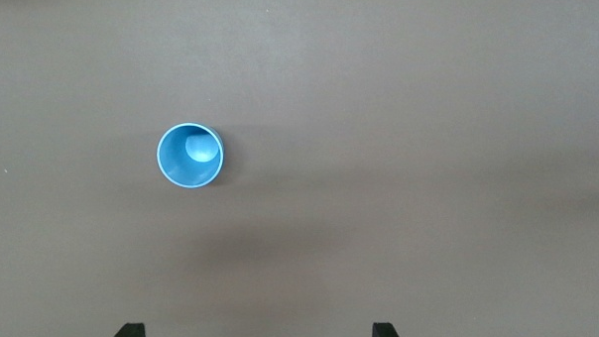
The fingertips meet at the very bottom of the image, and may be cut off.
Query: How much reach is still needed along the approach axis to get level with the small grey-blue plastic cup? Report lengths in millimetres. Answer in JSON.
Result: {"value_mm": 407}
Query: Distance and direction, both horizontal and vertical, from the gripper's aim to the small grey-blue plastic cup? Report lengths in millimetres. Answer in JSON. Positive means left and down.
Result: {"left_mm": 129, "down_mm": -76}
